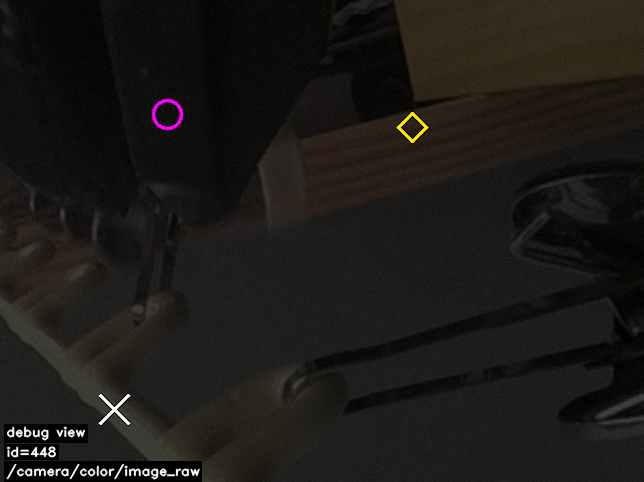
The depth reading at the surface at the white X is 0.152 m.
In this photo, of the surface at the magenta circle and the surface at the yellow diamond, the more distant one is the surface at the yellow diamond.
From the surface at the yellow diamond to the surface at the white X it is 0.438 m.
